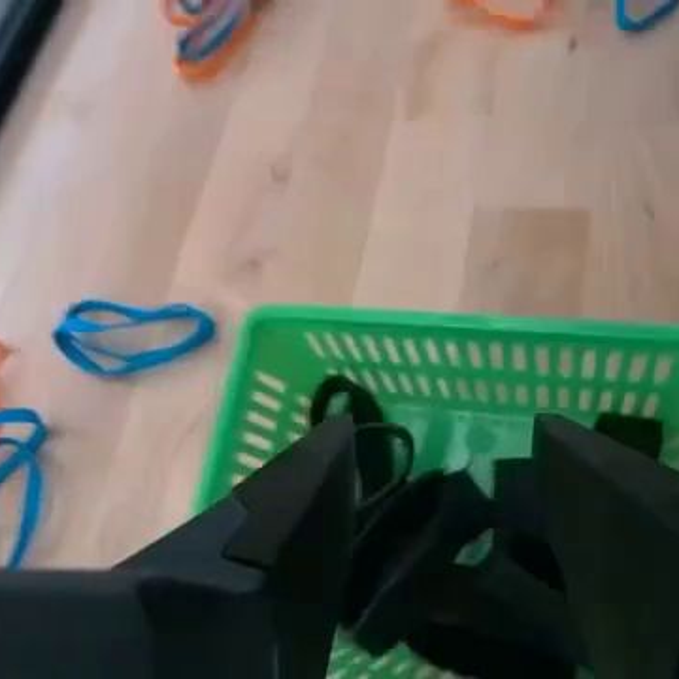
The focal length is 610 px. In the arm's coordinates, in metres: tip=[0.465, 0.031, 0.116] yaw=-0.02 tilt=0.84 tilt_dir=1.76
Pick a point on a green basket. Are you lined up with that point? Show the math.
Green basket: pixel (461, 370)
Spot straight below the gripper: (487, 538)
Error right in the image ≈ -0.004 m
Error up in the image ≈ 0.053 m
Image right, in the arm's axes = (cos(yaw), sin(yaw)) = (cos(-0.02), sin(-0.02)) = (1.000, -0.020)
Image up, in the arm's axes = (-sin(yaw), cos(yaw)) = (0.020, 1.000)
Move = error right × image right + error up × image up = -0.004 × (1.000, -0.020) + 0.053 × (0.020, 1.000) = (-0.003, 0.053) m
New position = tip + move = (0.465, 0.031) + (-0.003, 0.053) = (0.462, 0.084) m
Length of the move = √((-0.003)² + 0.053²) = 0.053 m
Lined up (within 0.02 m)? 0.053 ≥ 0.02, so no
